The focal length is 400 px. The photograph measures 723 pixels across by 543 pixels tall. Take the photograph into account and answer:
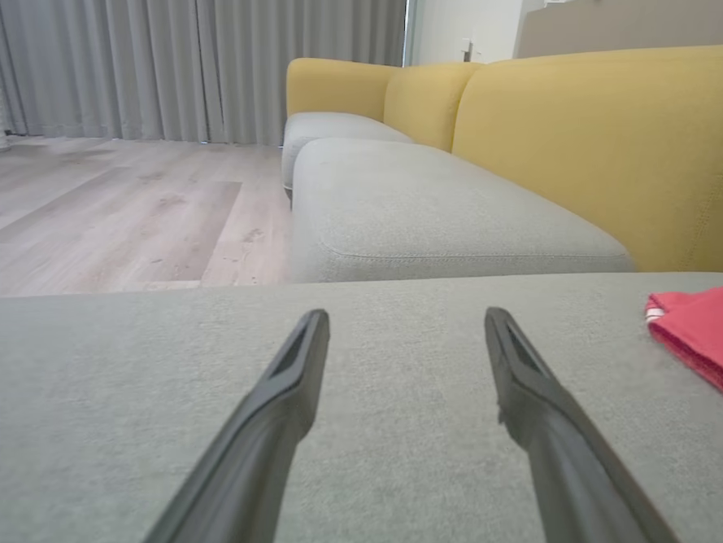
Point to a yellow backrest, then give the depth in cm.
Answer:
(648,142), 65.1 cm

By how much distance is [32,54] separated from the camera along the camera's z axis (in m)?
2.94

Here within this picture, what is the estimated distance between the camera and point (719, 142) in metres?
0.54

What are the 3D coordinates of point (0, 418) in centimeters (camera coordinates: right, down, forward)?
(-17.6, 7.2, 20.1)

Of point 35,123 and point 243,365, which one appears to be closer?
point 243,365

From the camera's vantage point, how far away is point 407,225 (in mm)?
593

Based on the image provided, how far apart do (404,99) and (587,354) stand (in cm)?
207.4

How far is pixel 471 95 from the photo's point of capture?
1404 mm

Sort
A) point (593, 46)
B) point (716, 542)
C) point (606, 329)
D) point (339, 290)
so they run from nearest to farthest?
point (716, 542), point (606, 329), point (339, 290), point (593, 46)

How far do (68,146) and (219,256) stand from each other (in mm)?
2283

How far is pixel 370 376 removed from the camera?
23.4cm

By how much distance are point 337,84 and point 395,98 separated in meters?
0.44

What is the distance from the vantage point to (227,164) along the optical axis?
2608 mm

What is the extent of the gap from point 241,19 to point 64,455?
3.51 metres

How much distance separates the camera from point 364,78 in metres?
2.52

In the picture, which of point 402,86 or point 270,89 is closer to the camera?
point 402,86

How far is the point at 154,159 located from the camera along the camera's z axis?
2.62m

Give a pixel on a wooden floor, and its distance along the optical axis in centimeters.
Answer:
[62,207], 166.6 centimeters

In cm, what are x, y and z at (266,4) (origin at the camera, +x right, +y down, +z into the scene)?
(-68.6, -194.4, 300.9)
